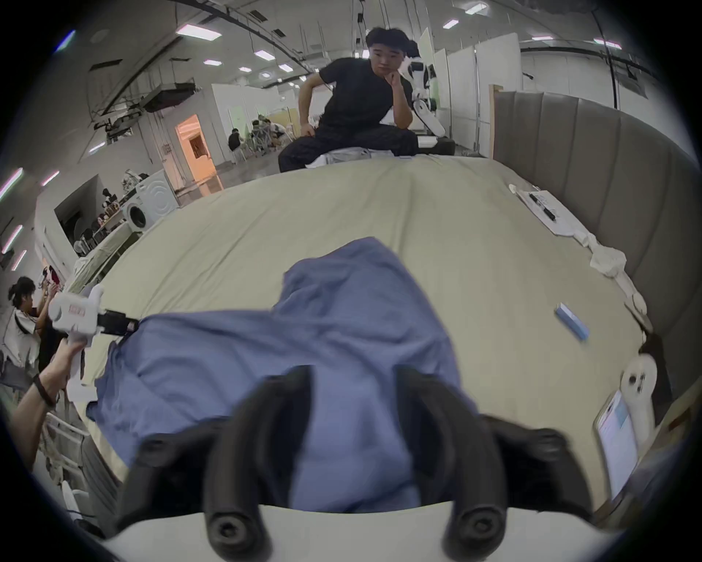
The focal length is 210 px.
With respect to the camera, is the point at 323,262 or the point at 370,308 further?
the point at 323,262

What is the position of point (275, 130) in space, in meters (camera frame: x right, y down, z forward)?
(-2.212, -4.451, 4.819)

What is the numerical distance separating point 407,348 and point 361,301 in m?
0.08

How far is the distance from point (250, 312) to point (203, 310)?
4.58 inches

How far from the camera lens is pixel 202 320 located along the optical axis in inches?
10.11

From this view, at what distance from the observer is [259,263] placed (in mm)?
352

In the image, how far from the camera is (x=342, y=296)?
0.25 metres

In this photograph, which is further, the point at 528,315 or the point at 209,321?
the point at 209,321

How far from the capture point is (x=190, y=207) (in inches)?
33.87

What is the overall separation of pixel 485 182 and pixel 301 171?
2.409 feet

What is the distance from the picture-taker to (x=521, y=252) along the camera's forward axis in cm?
27.5

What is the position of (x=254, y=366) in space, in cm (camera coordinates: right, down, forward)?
(-10.5, 9.3, 19.9)

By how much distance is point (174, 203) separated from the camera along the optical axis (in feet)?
6.87

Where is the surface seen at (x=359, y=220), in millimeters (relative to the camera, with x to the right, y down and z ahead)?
(17, -122, 405)

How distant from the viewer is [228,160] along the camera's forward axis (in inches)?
200.91

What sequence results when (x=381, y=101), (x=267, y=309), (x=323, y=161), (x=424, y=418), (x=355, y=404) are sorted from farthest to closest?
(x=323, y=161), (x=381, y=101), (x=267, y=309), (x=355, y=404), (x=424, y=418)

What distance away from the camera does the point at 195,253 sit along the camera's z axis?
43.6 cm

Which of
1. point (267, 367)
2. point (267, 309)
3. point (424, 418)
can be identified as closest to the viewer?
point (424, 418)

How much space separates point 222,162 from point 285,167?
6.37 m

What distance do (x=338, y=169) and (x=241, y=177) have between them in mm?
3984

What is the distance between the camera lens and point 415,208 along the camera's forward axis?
0.41m

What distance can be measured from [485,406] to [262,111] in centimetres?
762.5
